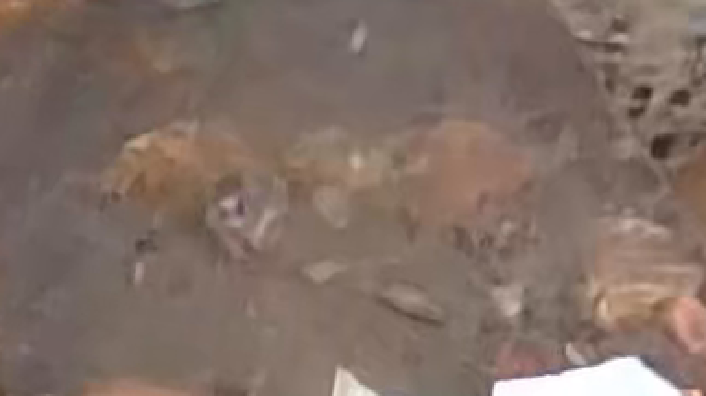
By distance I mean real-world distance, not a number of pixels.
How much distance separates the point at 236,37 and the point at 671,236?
0.556 feet

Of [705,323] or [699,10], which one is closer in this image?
[705,323]

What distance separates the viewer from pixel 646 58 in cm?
60.3

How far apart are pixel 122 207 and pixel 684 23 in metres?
0.245

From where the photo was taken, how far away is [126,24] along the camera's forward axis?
50.1 centimetres

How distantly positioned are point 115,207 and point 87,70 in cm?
5.6

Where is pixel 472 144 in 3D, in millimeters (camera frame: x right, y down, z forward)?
(42, -19, 487)

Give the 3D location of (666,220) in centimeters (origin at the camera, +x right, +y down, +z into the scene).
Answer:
(10.6, 0.7, 47.6)

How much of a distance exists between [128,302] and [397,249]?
9.3 centimetres

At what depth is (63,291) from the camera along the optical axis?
1.490 feet

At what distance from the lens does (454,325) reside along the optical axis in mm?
457

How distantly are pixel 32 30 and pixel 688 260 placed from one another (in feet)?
0.807

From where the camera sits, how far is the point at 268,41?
19.83 inches

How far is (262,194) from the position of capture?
1.558 feet

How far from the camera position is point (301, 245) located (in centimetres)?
46.8

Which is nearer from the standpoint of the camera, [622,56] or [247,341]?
[247,341]

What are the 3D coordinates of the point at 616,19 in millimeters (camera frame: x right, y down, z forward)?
(109, -74, 576)

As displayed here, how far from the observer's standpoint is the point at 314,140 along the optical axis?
486mm

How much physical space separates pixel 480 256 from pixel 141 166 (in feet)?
0.399

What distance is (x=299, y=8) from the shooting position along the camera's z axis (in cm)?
51.0

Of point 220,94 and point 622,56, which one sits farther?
point 622,56
